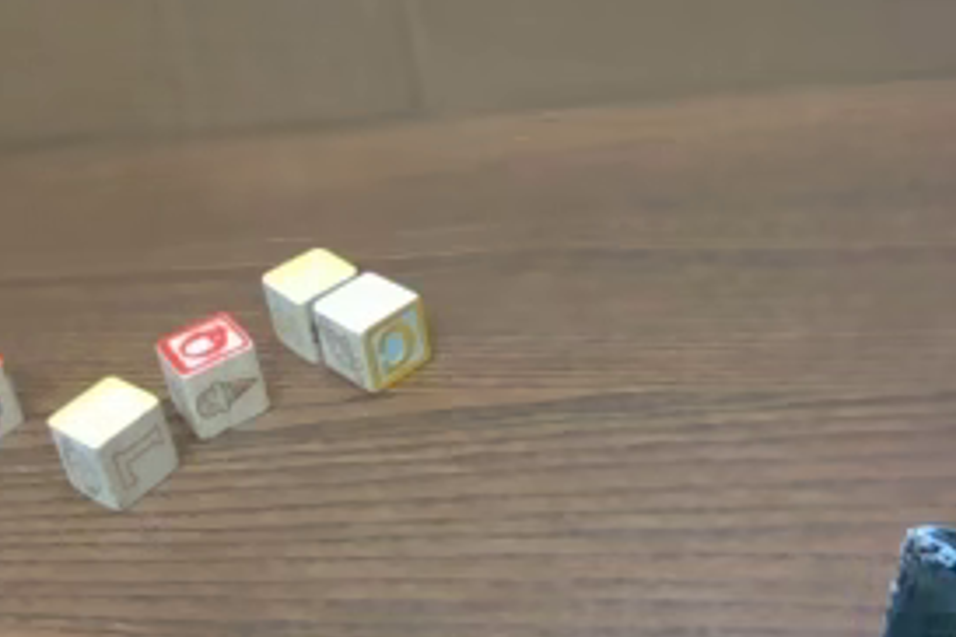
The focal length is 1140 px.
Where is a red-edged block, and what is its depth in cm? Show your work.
Location: (211, 369)
Edges: (190, 325), (238, 422)
Apparent size = √((238 − 190)² + (422 − 325)²) = 108 px
Actual size ≈ 4.1 cm
Depth = focal length × actual size ÷ apparent size = 1140 × 4.1 ÷ 108 = 43.3 cm
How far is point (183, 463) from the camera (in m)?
0.41
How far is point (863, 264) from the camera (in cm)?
43.8
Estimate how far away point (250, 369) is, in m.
0.42
